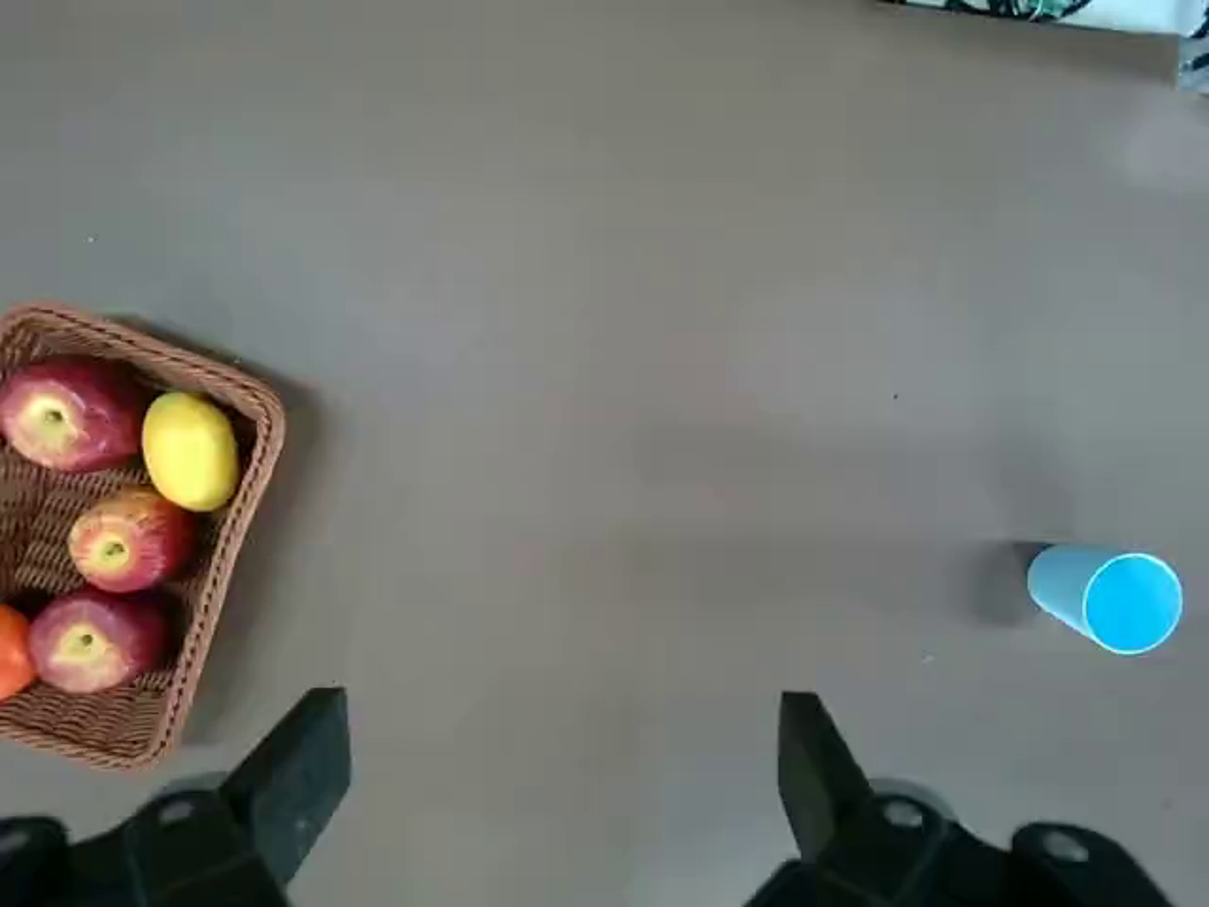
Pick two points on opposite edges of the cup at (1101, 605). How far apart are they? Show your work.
True span: about 7.1 cm
Opposite edges: (1096, 643), (1110, 550)
Apparent span = sqrt((1110 - 1096)^2 + (643 - 550)^2) = 94 px
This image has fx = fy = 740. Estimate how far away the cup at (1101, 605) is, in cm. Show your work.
Depth = focal length * true span / apparent span = 740 * 7.1 / 94 = 55.9 cm
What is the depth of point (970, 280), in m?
0.590
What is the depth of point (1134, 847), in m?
0.656
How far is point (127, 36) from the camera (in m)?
0.522
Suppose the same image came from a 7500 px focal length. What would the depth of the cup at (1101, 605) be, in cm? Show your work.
Depth = focal length * true span / apparent span = 7500 * 7.1 / 94 = 566.5 cm
